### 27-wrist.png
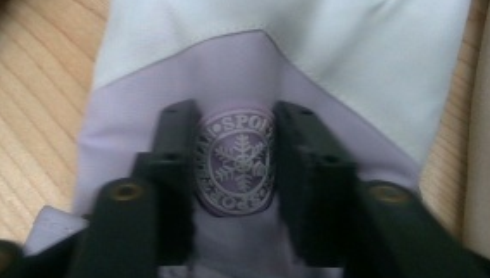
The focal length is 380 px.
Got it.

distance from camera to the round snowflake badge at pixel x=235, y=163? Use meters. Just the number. 0.10
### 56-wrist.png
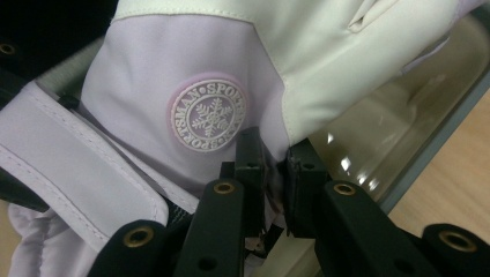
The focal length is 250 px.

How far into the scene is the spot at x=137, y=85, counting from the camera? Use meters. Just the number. 0.08
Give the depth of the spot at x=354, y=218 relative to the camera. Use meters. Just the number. 0.06
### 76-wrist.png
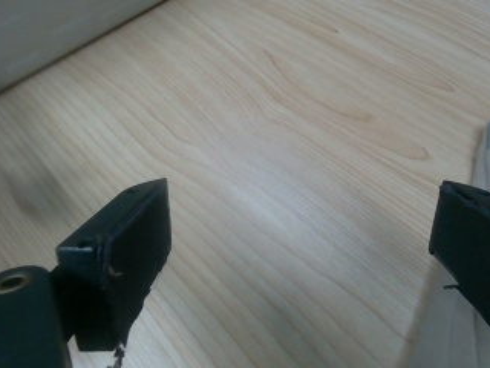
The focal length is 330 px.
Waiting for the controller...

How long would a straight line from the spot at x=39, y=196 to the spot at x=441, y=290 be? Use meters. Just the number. 0.22
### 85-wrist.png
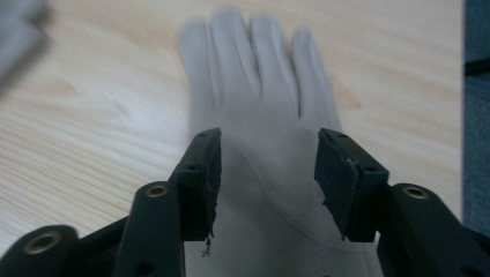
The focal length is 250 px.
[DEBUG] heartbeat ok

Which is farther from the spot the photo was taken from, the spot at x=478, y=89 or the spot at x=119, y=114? spot at x=478, y=89
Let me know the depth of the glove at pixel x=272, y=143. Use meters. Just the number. 0.13
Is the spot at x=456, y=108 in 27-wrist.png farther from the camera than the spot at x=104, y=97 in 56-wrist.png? yes
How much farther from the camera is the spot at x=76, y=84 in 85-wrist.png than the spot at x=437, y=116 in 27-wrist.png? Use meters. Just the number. 0.03
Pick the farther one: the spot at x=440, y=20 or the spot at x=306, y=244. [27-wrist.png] spot at x=440, y=20
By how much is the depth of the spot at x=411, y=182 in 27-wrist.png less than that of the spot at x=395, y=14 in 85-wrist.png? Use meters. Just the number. 0.08
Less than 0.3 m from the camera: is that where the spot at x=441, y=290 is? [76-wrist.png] yes
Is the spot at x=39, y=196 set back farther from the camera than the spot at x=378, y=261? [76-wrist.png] yes
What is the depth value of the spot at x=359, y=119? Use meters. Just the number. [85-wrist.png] 0.15
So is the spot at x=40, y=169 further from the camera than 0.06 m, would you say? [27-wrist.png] yes
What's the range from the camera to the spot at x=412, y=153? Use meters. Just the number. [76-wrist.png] 0.19
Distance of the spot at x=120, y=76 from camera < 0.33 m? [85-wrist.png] yes
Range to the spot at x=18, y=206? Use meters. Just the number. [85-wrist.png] 0.12
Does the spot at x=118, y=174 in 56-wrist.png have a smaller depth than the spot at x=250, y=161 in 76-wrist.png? yes
